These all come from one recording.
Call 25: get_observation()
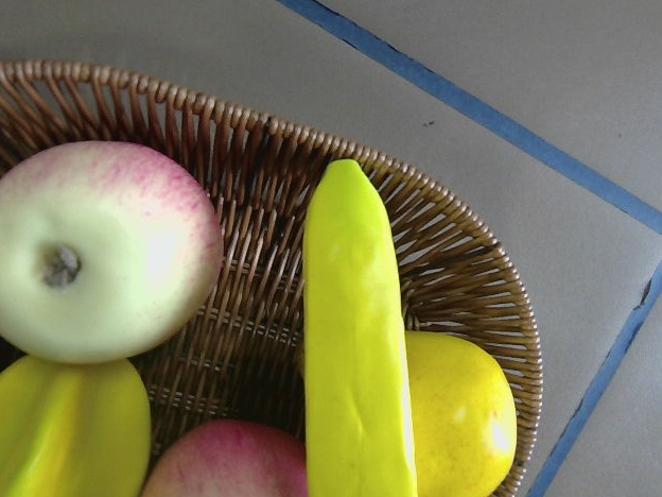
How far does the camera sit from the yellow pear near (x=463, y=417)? 0.183 m
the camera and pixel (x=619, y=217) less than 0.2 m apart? No
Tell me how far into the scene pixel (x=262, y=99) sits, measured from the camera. 0.227 m
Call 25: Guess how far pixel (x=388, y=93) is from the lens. 0.235 m
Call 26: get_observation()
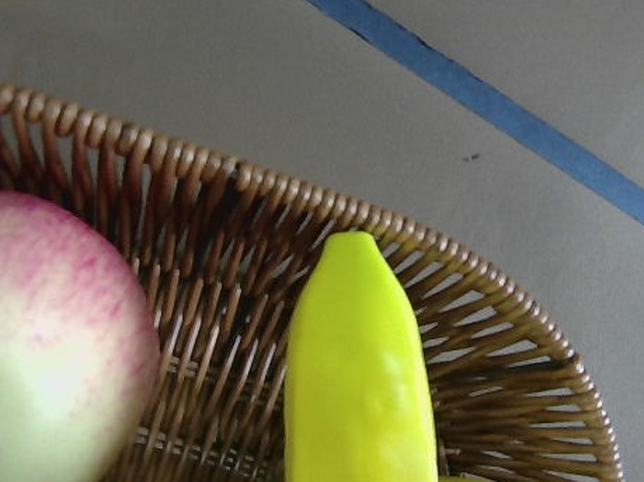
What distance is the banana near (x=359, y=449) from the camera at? 0.130 m
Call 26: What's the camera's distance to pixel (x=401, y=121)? 0.208 m
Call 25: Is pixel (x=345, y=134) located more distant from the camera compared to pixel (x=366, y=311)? Yes
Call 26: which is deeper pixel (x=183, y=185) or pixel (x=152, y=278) Pixel (x=152, y=278)
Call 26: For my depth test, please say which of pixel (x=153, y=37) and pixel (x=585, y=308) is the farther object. Pixel (x=585, y=308)
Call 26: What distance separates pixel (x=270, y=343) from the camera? 0.205 m
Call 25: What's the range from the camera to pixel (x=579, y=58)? 0.245 m
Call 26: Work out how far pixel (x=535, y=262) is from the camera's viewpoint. 0.223 m
